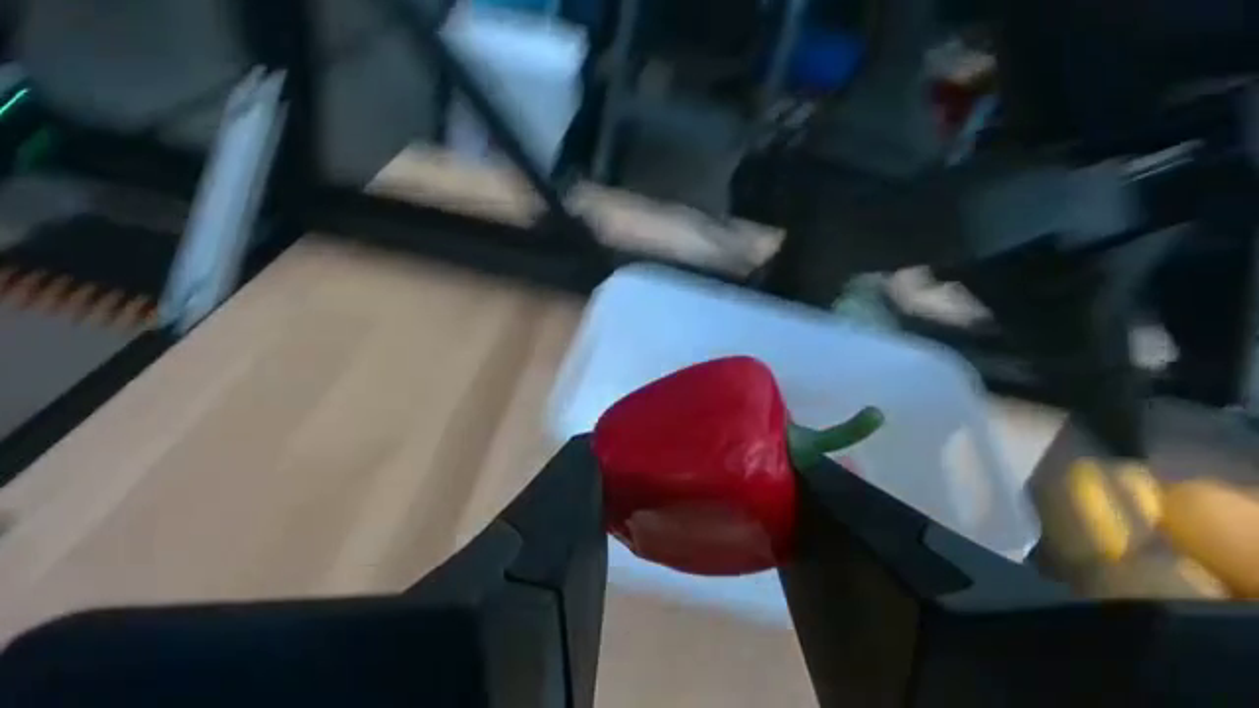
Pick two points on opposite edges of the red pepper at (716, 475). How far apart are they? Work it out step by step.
Physical size ≈ 3.4 cm
Edge pixels: (677, 569), (763, 364)
Size in the image = √((763 - 677)² + (569 - 364)²) = 222 px
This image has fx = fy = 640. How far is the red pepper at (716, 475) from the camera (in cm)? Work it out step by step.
Depth = focal length · physical size / size in the image = 640 · 3.4 / 222 = 9.8 cm
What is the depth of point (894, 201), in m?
0.156
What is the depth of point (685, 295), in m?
0.337
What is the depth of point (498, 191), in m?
0.526
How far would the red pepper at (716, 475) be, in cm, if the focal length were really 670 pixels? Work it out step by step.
Depth = focal length · physical size / size in the image = 670 · 3.4 / 222 = 10.3 cm
